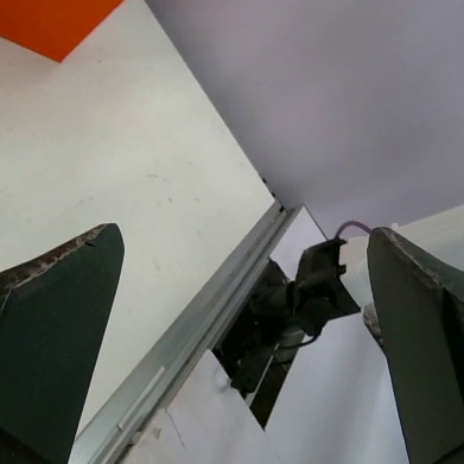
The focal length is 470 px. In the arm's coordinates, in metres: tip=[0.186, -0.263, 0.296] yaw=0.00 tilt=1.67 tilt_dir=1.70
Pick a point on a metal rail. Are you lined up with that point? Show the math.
Metal rail: pixel (191, 339)
Spot straight below the gripper: left of the picture
Gap right in the picture: about 0.222 m
Gap up in the picture: about 0.165 m
Picture right, in the arm's axes = (cos(yaw), sin(yaw)) = (cos(0.00), sin(0.00)) = (1.000, 0.000)
Picture up, in the arm's axes = (-sin(yaw), cos(yaw)) = (0.000, 1.000)
Move = gap right * picture right + gap up * picture up = 0.222 * (1.000, 0.000) + 0.165 * (0.000, 1.000) = (0.222, 0.165) m
Target = tip + move = (0.186, -0.263) + (0.222, 0.165) = (0.408, -0.098) m
Length of the move = sqrt(0.222^2 + 0.165^2) = 0.277 m
Lined up (within 0.02 m)? 0.277 >= 0.02, so no
